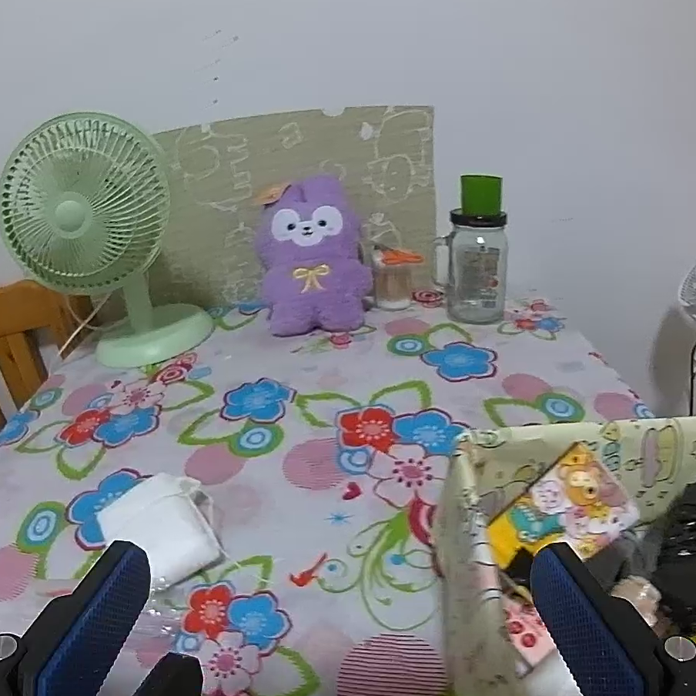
Q: If I crop a thin strip at a time from the right side, which of the purple plush toy or the green desk fan stays in the picture longer?
A: the green desk fan
Q: Using clock directions with 12 straight ahead, is the green desk fan nearer 9 o'clock or 3 o'clock for someone in front of the camera facing it?
A: 3 o'clock
